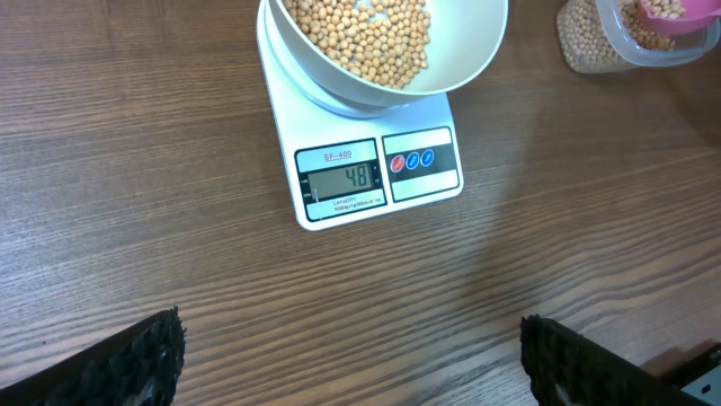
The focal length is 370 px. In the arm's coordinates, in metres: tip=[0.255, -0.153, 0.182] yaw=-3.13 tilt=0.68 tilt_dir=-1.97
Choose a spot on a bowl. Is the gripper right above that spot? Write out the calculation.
Bowl: at (466, 29)
Going straight down, the gripper lands at: (282, 284)
Gap right in the picture ~ 0.122 m
Gap up in the picture ~ 0.193 m
Picture right, in the arm's axes = (cos(yaw), sin(yaw)) = (cos(-3.13), sin(-3.13)) = (-1.000, -0.012)
Picture up, in the arm's axes = (-sin(yaw), cos(yaw)) = (0.012, -1.000)
Move = gap right * picture right + gap up * picture up = 0.122 * (-1.000, -0.012) + 0.193 * (0.012, -1.000) = (-0.120, -0.194) m
Target = tip + move = (0.255, -0.153) + (-0.120, -0.194) = (0.135, -0.347) m
Length of the move = sqrt((-0.120)**2 + (-0.194)**2) = 0.228 m
Lined up (within 0.02 m)? 0.228 >= 0.02, so no
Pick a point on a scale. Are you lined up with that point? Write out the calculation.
Scale: at (372, 157)
Going straight down, the gripper lands at: (282, 284)
Gap right in the picture ~ 0.065 m
Gap up in the picture ~ 0.101 m
Picture right, in the arm's axes = (cos(yaw), sin(yaw)) = (cos(-3.13), sin(-3.13)) = (-1.000, -0.012)
Picture up, in the arm's axes = (-sin(yaw), cos(yaw)) = (0.012, -1.000)
Move = gap right * picture right + gap up * picture up = 0.065 * (-1.000, -0.012) + 0.101 * (0.012, -1.000) = (-0.064, -0.102) m
Target = tip + move = (0.255, -0.153) + (-0.064, -0.102) = (0.191, -0.255) m
Length of the move = sqrt((-0.064)**2 + (-0.102)**2) = 0.120 m
Lined up (within 0.02 m)? 0.120 >= 0.02, so no
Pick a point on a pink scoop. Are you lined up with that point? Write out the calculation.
Pink scoop: at (694, 21)
Going straight down, the gripper lands at: (282, 284)
Gap right in the picture ~ 0.349 m
Gap up in the picture ~ 0.236 m
Picture right, in the arm's axes = (cos(yaw), sin(yaw)) = (cos(-3.13), sin(-3.13)) = (-1.000, -0.012)
Picture up, in the arm's axes = (-sin(yaw), cos(yaw)) = (0.012, -1.000)
Move = gap right * picture right + gap up * picture up = 0.349 * (-1.000, -0.012) + 0.236 * (0.012, -1.000) = (-0.346, -0.240) m
Target = tip + move = (0.255, -0.153) + (-0.346, -0.240) = (-0.091, -0.393) m
Length of the move = sqrt((-0.346)**2 + (-0.240)**2) = 0.421 m
Lined up (within 0.02 m)? 0.421 >= 0.02, so no
